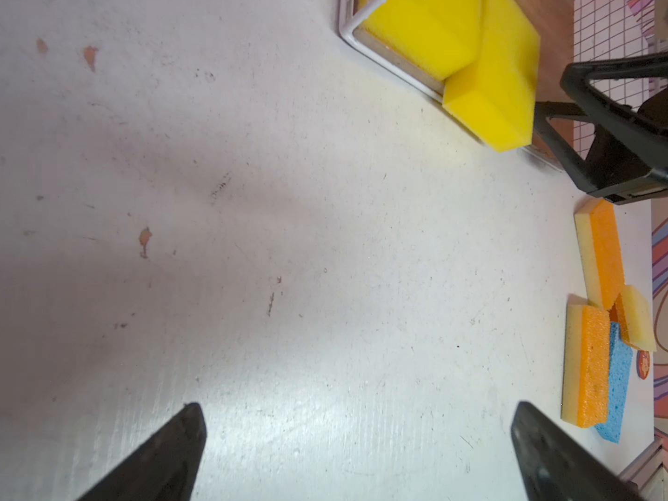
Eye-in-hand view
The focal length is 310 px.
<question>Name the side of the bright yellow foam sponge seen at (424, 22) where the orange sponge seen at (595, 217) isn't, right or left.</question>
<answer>left</answer>
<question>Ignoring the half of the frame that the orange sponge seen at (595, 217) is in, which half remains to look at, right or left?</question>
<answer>left</answer>
